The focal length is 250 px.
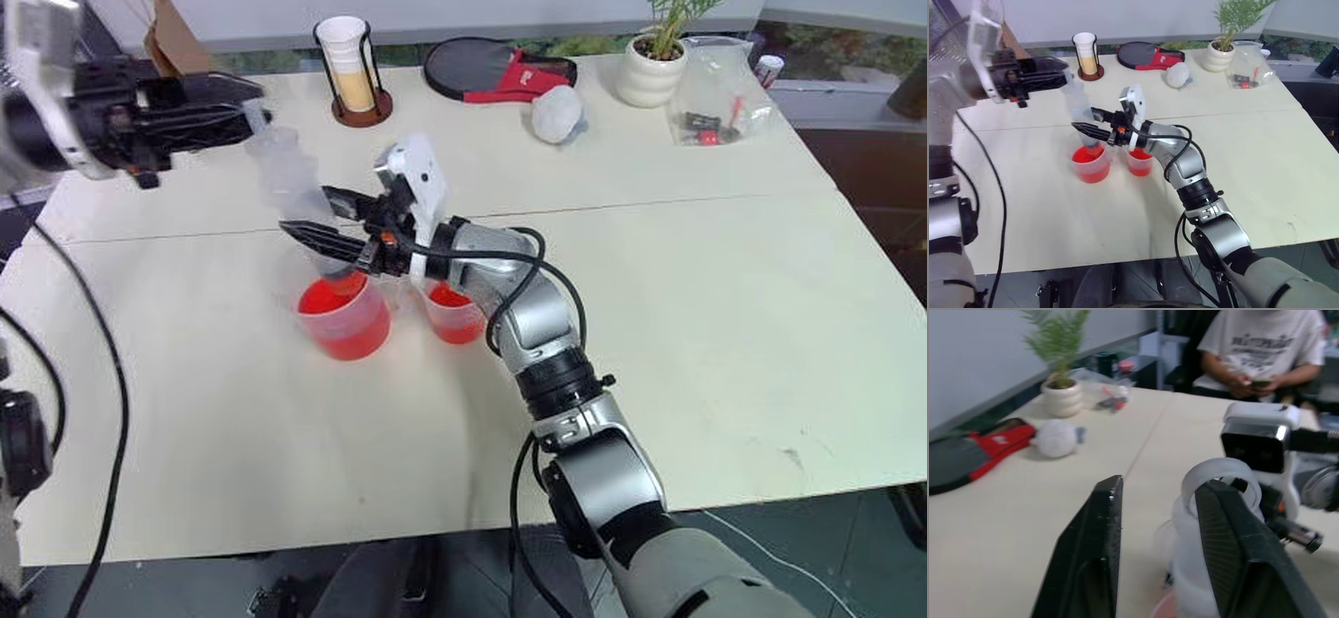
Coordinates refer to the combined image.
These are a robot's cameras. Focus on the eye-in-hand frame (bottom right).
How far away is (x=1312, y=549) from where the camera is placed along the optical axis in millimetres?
166

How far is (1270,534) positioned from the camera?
0.217 feet

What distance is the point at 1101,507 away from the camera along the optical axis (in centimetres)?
7.3

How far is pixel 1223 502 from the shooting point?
0.077 meters

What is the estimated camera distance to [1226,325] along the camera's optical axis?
3.722 ft

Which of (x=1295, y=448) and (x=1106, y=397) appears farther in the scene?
(x=1106, y=397)

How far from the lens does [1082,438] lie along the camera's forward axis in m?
0.526

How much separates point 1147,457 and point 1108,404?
24.8cm

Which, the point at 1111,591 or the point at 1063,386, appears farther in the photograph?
the point at 1063,386

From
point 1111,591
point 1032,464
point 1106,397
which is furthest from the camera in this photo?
point 1106,397

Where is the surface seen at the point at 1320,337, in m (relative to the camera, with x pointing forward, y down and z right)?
(1.059, -0.537, 0.794)

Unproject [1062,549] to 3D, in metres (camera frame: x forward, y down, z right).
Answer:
(0.065, 0.022, -0.018)

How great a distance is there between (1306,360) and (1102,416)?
1010 millimetres

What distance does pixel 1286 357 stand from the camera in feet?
3.638

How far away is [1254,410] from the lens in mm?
173

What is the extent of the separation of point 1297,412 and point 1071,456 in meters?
0.433
